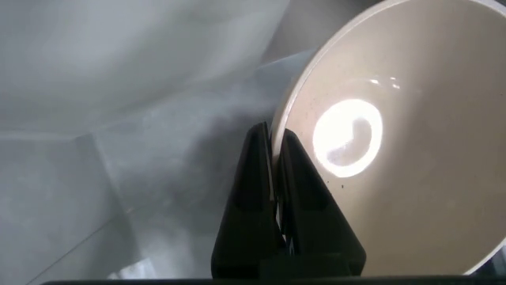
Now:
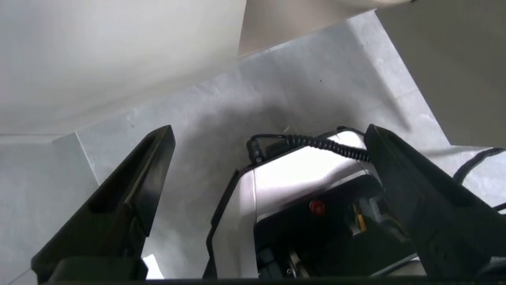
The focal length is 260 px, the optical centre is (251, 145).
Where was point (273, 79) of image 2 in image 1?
[285, 87]
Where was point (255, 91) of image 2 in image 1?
[267, 98]
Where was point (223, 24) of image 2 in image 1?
[259, 37]
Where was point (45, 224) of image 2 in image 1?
[70, 218]
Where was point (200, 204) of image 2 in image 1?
[210, 205]
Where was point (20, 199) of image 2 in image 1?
[50, 193]
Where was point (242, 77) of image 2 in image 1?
[255, 84]
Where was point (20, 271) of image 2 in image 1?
[51, 261]
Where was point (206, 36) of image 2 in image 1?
[242, 46]
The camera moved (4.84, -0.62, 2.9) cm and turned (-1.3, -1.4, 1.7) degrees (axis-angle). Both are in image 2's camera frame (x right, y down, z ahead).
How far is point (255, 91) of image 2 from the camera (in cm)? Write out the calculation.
Same point in image 1: (267, 98)
Lens distortion: small
Without the rotation = (267, 98) rotated by (1.3, 1.4, -1.7) degrees = (272, 91)
Parallax in x = 272 − 255 = 17 px
Pixels from centre = 272 − 251 = 21 px
Depth = (focal length × move right − pixels from centre × move ahead) ÷ parallax = (260 × 4.84 − 21 × 2.9) ÷ 17 = (1258.4 − 60.9) ÷ 17 = 1197.5 ÷ 17 = 70.4 cm
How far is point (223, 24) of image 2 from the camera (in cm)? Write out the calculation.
Same point in image 1: (259, 37)
Lens distortion: small
Without the rotation = (259, 37) rotated by (1.3, 1.4, -1.7) degrees = (262, 30)
Parallax in x = 262 − 223 = 39 px
Pixels from centre = 262 − 251 = 11 px
Depth = (focal length × move right − pixels from centre × move ahead) ÷ parallax = (260 × 4.84 − 11 × 2.9) ÷ 39 = (1258.4 − 31.9) ÷ 39 = 1226.5 ÷ 39 = 31.4 cm
